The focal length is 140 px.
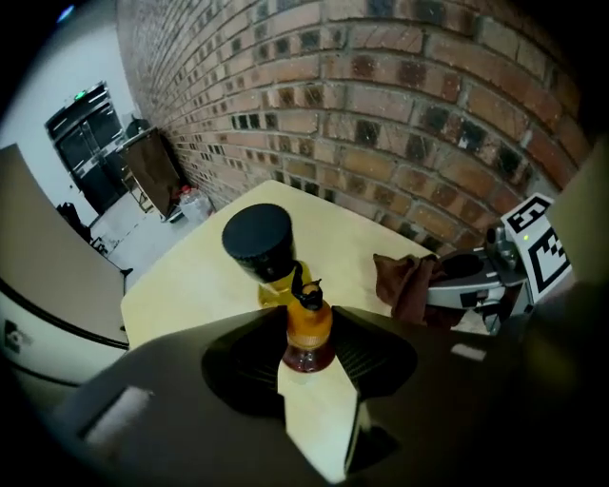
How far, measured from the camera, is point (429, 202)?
0.240 m

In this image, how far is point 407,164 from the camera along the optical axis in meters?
0.224

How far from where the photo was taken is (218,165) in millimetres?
673

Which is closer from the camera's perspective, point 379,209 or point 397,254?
point 397,254

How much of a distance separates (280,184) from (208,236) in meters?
0.281

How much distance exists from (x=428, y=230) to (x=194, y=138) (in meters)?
1.171

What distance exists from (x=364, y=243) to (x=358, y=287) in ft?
0.353

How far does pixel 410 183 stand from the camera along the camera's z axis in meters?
0.244

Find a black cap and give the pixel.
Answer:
[259,241]

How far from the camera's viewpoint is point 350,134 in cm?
25.0

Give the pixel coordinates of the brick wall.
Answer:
(381, 96)

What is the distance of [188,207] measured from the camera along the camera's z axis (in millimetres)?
1031

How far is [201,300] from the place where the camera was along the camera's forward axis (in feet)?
0.748

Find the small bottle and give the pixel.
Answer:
(306, 340)

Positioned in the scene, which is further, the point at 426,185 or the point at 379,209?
the point at 379,209

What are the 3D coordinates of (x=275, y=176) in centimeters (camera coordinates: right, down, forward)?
(-11.0, -22.0, 47.4)

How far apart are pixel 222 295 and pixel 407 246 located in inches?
16.50

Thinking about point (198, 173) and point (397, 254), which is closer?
point (397, 254)

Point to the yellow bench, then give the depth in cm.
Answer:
(190, 276), 25.7 cm

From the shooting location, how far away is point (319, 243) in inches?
12.41

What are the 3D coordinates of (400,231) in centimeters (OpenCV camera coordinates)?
(23.9, -1.9, 33.1)
